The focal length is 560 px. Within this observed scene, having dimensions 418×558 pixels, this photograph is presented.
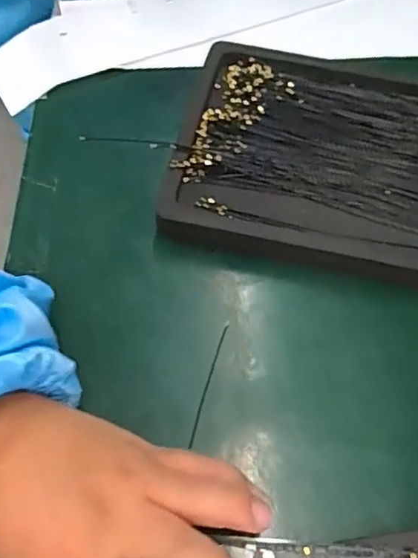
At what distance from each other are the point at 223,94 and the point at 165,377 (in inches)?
7.73

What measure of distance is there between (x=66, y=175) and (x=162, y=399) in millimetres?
159

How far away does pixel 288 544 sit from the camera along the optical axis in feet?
0.762

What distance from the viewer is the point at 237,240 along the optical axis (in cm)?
32.3

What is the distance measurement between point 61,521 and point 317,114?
29.2 centimetres

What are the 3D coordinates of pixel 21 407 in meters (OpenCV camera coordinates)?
(-0.079, 0.055, 0.238)

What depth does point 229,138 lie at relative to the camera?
36.4 centimetres

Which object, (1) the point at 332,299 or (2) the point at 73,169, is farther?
(2) the point at 73,169

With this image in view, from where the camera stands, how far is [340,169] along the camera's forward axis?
355mm

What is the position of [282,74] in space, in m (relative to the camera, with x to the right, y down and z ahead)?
(0.050, -0.137, 0.387)

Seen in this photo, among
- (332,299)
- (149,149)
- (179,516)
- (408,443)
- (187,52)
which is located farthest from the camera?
(187,52)

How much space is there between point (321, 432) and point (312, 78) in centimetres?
24.1

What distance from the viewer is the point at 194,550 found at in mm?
211

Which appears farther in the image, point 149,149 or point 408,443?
point 149,149

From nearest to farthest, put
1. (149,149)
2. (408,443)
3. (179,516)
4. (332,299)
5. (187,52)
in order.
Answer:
(179,516), (408,443), (332,299), (149,149), (187,52)

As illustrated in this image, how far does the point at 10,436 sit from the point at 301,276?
174mm

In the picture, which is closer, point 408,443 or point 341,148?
point 408,443

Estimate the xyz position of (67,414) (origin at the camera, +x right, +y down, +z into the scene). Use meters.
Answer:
(-0.062, 0.061, 0.249)

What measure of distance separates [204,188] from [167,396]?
0.131 meters

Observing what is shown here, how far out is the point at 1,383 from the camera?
21.4 centimetres

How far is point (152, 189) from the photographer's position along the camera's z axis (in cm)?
35.0

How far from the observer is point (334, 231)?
331mm

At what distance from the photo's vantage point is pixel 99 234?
35.4 cm
